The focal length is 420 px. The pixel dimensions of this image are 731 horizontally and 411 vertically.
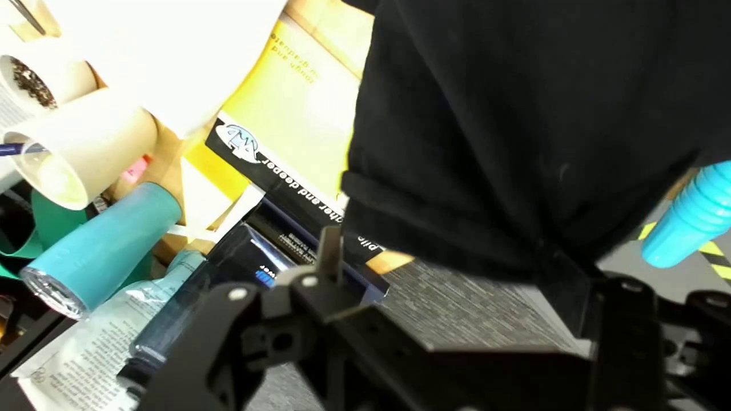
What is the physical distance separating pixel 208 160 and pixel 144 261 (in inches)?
9.94

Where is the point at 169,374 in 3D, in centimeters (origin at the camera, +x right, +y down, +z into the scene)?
(-3.9, 3.4, 8.4)

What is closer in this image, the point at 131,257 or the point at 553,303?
the point at 553,303

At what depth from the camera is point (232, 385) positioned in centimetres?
9.1

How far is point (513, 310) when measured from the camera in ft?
6.555

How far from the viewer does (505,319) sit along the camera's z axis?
2.064 metres

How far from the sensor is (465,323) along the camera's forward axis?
7.197 ft

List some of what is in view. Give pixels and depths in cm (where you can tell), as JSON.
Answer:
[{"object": "black cloth", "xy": [514, 125]}, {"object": "white cloth", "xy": [166, 52], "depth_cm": 35.7}, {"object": "teal tumbler", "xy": [108, 245], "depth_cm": 50.3}, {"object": "yellow book", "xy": [303, 97], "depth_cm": 38.1}]

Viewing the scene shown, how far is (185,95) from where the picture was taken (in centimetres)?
38.1

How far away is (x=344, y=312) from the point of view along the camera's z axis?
3.87 inches

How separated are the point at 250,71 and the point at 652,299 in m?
0.358

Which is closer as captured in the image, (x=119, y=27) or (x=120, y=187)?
(x=119, y=27)

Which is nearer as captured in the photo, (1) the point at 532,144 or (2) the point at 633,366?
(2) the point at 633,366

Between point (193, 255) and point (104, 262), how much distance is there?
0.489 feet

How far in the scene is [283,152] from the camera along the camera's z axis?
433 millimetres

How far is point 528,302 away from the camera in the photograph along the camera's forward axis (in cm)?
193.4

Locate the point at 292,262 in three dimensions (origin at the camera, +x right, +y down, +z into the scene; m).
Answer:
(-0.084, 0.064, 0.478)

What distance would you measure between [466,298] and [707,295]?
2042 mm
